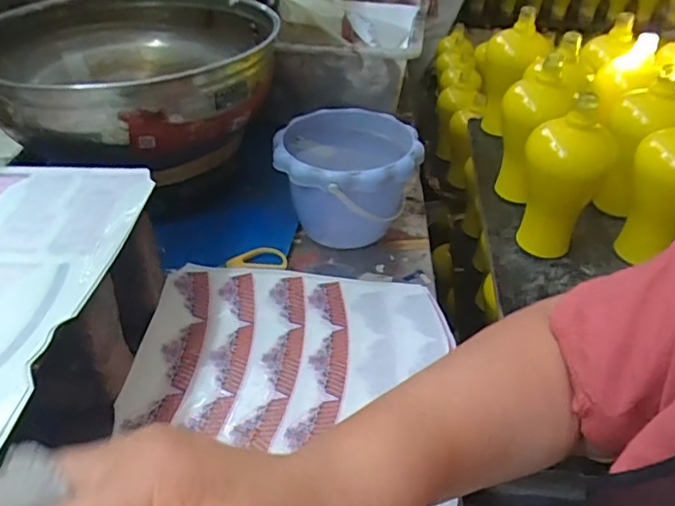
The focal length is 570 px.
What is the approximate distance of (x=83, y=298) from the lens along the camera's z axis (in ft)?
1.268

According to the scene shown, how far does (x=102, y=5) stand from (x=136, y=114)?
12.54 inches

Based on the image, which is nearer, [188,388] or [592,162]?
[188,388]

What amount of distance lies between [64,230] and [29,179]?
9.3 cm

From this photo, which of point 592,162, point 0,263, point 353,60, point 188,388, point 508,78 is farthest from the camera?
point 508,78

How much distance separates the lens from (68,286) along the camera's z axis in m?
0.391

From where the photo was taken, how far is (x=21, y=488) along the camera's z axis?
7.47 inches

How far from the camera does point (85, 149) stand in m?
0.542

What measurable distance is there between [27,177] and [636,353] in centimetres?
49.0

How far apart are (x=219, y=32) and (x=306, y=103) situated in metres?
0.162

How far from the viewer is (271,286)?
1.892ft

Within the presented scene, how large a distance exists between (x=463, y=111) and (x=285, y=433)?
108.0 centimetres

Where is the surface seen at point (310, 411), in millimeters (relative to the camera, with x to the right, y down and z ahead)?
(-22, 130, 468)

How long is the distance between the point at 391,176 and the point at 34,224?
0.316 meters

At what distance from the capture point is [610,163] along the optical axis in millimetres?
672

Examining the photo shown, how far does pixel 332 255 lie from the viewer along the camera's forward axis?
2.087 ft

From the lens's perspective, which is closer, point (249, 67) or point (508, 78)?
point (249, 67)

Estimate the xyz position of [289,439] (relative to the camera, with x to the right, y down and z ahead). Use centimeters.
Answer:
(-3.8, 14.7, 44.7)

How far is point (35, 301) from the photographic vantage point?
0.378 meters

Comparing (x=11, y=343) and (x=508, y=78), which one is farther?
(x=508, y=78)

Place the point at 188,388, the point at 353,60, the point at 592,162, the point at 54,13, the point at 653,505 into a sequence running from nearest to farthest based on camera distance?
the point at 653,505
the point at 188,388
the point at 54,13
the point at 592,162
the point at 353,60

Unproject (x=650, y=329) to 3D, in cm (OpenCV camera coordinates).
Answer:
(15.3, 3.7, 27.7)

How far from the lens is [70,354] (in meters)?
0.409
